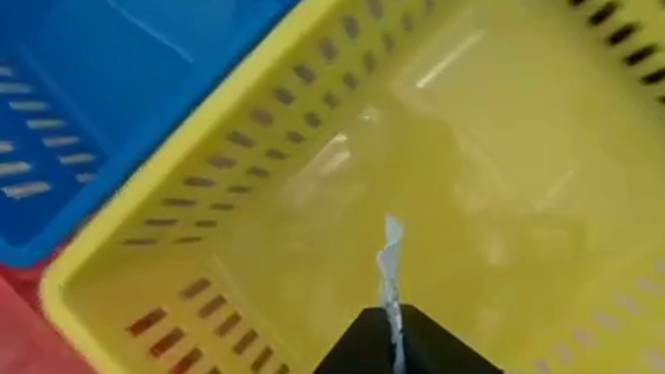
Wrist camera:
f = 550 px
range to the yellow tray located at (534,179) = 0.154m.
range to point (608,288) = 0.149m.
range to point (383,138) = 0.159m.
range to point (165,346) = 0.130m.
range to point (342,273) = 0.161m.
